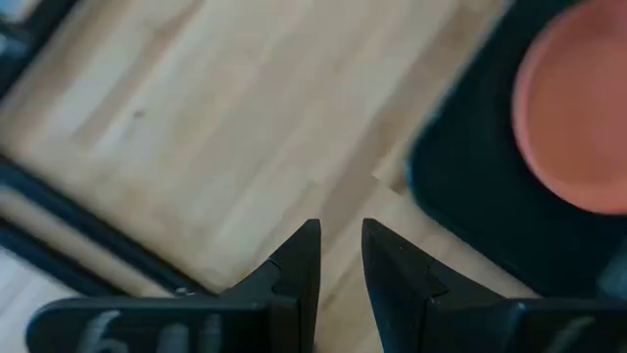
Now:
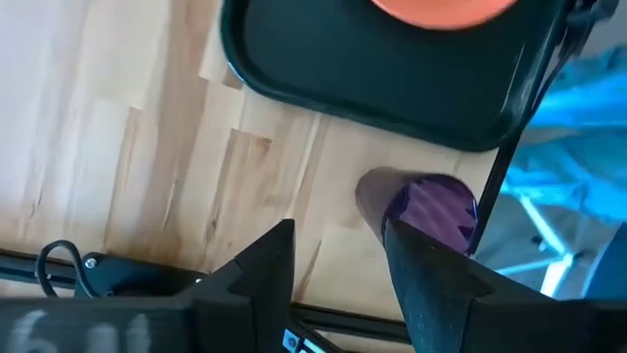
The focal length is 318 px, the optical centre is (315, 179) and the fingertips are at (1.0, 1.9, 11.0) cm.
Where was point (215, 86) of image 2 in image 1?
[382, 187]
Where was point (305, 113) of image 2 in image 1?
[442, 230]
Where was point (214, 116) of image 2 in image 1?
[372, 207]
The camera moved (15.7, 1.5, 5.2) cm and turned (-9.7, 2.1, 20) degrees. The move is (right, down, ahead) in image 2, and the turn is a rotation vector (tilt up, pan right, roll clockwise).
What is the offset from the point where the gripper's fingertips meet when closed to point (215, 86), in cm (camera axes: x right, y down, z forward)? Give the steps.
Match in image 1: (382, 187)
Lens distortion: small
Corrected for the turn = (382, 187) rotated by (9.7, -2.1, -20) degrees = (360, 112)
Shift in x = 360 - 215 = 145 px
Pixels from centre = 360 - 315 = 45 px
Depth = (focal length * move right - pixels from centre * move ahead) / shift = (318 * 15.7 - 45 * 5.2) / 145 = (4992.6 - 234) / 145 = 4758.6 / 145 = 32.8 cm
Right of the camera = (x - centre x) * depth / focal length = (215 - 315) * 32.8 / 318 = -10.3 cm
Down from the camera = (y - centre y) * depth / focal length = (86 - 179) * 32.8 / 318 = -9.6 cm
Offset = (right, down, depth) - fingertips = (-10.3, -9.6, 32.8) - (1.0, 1.9, 11.0) = (-11.3, -11.5, 21.8) cm
Is that point where the fingertips would close? no
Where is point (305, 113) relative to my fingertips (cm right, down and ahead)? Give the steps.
Match in image 1: (442, 230)
Lens distortion: small
Corrected for the turn = (442, 230) rotated by (9.7, -2.1, -20) degrees = (429, 133)
Shift in x = 429 - 305 = 124 px
Pixels from centre = 429 - 315 = 114 px
Depth = (focal length * move right - pixels from centre * move ahead) / shift = (318 * 15.7 - 114 * 5.2) / 124 = (4992.6 - 592.8) / 124 = 4399.8 / 124 = 35.5 cm
Right of the camera = (x - centre x) * depth / focal length = (305 - 315) * 35.5 / 318 = -1.1 cm
Down from the camera = (y - centre y) * depth / focal length = (113 - 179) * 35.5 / 318 = -7.4 cm
Offset = (right, down, depth) - fingertips = (-1.1, -7.4, 35.5) - (1.0, 1.9, 11.0) = (-2.1, -9.3, 24.5) cm
Is that point where the fingertips would close? no
